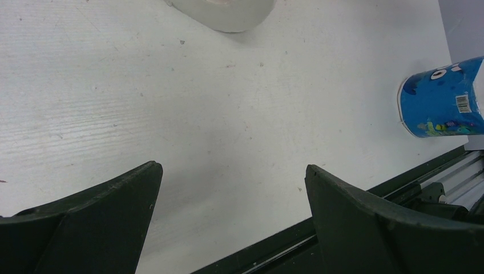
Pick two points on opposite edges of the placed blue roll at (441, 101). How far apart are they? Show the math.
Actual span ~ 10.3 cm
Edge pixels: (440, 68), (443, 135)
Span in pixels = sqrt((443 - 440)**2 + (135 - 68)**2) = 67 px
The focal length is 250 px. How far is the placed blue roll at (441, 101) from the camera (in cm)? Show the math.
Depth = focal length * actual span / span in pixels = 250 * 10.3 / 67 = 38.4 cm
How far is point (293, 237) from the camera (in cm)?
28.8
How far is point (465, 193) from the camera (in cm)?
49.3
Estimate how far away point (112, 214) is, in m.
0.094
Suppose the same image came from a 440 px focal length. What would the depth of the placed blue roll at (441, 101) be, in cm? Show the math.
Depth = focal length * actual span / span in pixels = 440 * 10.3 / 67 = 67.6 cm
